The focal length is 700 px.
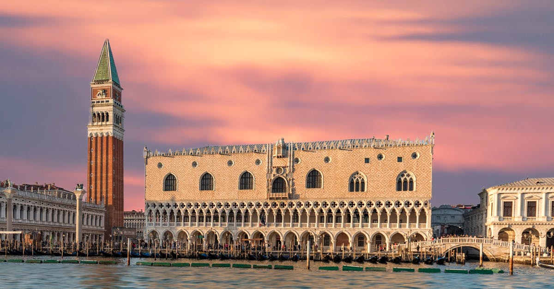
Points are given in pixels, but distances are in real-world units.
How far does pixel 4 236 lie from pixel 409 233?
43782 mm

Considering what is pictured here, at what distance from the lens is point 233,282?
138 feet

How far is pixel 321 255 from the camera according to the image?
204 ft

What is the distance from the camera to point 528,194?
66.2m

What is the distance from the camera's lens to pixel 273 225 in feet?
254

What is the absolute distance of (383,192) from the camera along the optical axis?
72.8m

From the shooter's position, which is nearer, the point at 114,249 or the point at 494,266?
the point at 494,266

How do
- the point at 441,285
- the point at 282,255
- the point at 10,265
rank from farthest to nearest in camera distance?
1. the point at 282,255
2. the point at 10,265
3. the point at 441,285

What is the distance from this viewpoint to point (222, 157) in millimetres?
79750

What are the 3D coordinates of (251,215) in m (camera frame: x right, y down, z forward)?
(-2.82, 7.98, 78.06)

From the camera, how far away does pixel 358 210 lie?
73625 millimetres

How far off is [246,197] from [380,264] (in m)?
23.4

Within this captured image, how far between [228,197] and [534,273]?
125 feet

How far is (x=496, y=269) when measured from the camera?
4969cm

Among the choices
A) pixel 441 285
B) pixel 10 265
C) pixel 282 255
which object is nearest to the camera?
pixel 441 285

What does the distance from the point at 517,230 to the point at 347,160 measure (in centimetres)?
1855

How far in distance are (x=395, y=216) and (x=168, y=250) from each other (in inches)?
943

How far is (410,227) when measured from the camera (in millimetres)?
71500

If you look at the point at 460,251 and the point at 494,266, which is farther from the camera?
the point at 460,251

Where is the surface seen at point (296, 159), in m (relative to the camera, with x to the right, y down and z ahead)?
(2.16, 1.68, 76.69)

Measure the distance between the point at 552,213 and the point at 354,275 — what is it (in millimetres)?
27330

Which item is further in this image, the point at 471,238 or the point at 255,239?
the point at 255,239

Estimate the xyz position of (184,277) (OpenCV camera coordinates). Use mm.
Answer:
(-6036, 8671, 45375)
